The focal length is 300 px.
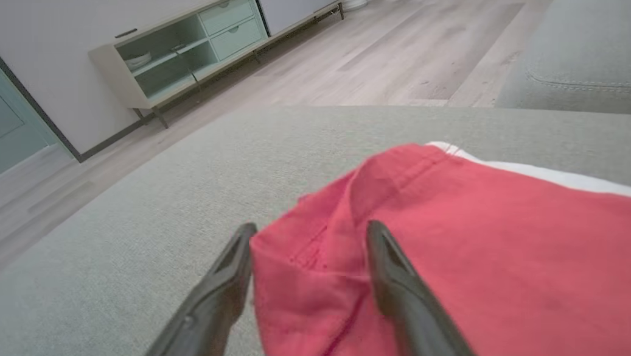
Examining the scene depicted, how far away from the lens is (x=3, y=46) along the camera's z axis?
145.2 cm

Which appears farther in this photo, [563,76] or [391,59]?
[391,59]

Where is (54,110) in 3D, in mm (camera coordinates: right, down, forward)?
(-1473, -386, 1657)

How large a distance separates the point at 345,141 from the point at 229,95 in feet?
6.02

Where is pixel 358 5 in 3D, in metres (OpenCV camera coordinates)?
(0.411, -1.640, 3.033)

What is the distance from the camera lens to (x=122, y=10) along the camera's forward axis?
1.81 meters

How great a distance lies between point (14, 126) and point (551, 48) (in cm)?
301.6

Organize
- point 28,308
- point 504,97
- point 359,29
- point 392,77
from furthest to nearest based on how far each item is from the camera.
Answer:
1. point 359,29
2. point 392,77
3. point 504,97
4. point 28,308

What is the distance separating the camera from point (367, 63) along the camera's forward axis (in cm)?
168.0

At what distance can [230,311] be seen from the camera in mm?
76

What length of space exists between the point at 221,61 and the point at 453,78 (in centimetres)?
143.9

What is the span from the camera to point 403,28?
2.02m

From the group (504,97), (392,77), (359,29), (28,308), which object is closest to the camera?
(28,308)

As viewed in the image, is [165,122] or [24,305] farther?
[165,122]

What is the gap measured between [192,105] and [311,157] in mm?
1973

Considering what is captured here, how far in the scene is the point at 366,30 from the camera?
2254 millimetres

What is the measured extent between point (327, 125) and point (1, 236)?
6.020 feet

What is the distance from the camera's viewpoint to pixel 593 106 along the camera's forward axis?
349 mm

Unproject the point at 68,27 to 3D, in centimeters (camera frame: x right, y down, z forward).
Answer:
(-134.5, -82.3, 163.0)

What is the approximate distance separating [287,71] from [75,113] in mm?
1291

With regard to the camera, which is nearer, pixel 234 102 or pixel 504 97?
pixel 504 97

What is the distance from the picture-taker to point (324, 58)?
78.93 inches

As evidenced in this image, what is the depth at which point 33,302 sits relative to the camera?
0.852 feet
